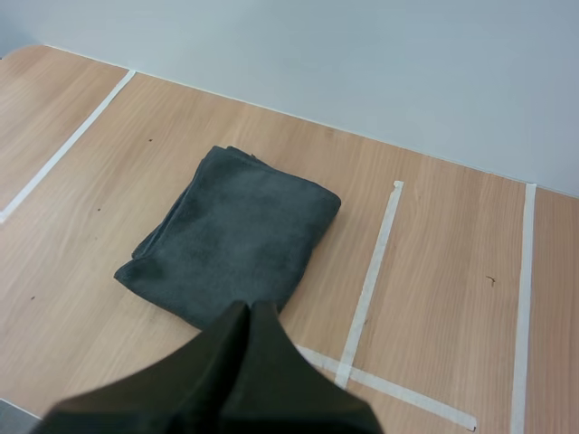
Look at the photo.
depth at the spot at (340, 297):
0.38 metres
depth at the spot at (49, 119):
0.51 metres
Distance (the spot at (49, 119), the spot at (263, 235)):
0.38 metres
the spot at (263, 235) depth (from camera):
0.40 metres
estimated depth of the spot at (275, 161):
0.48 metres
